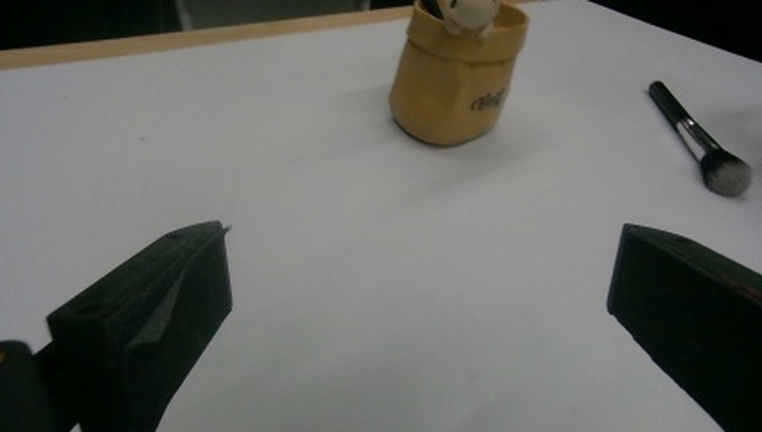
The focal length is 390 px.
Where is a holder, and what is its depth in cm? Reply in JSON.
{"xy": [459, 85], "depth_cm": 23.7}
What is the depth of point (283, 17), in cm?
162.1
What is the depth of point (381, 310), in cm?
17.3
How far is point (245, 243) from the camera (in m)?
0.19
